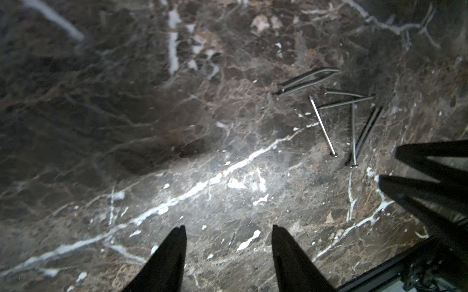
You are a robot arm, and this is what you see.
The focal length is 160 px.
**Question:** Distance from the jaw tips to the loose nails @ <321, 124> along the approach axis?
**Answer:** Around 0.10 meters

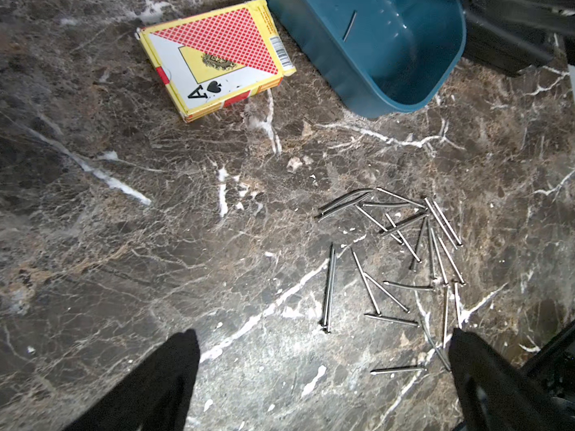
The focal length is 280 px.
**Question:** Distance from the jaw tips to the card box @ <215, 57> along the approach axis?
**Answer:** Around 0.18 meters

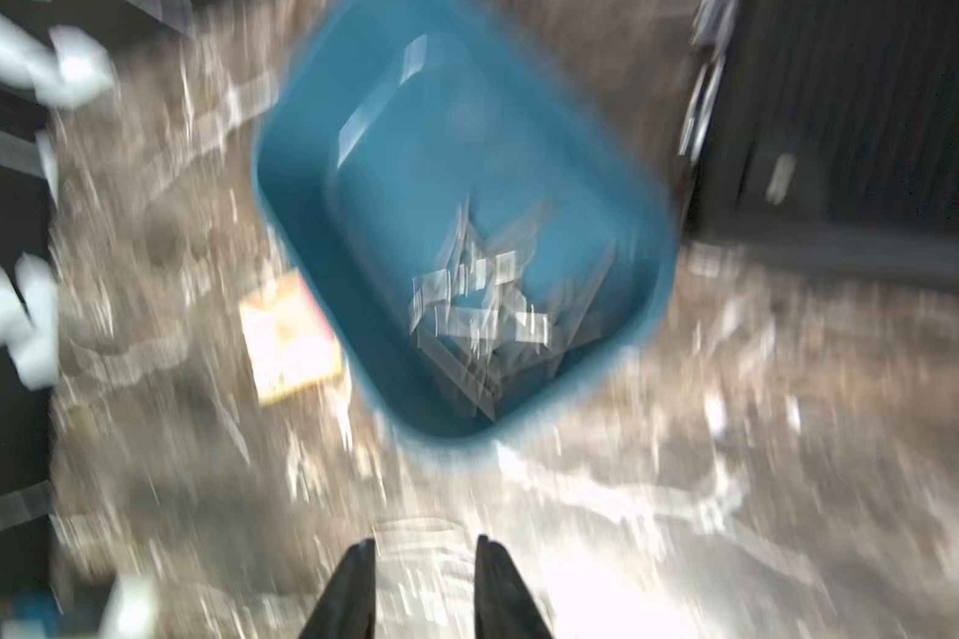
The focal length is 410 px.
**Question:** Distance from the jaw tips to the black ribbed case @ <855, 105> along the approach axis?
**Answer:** Around 0.09 meters

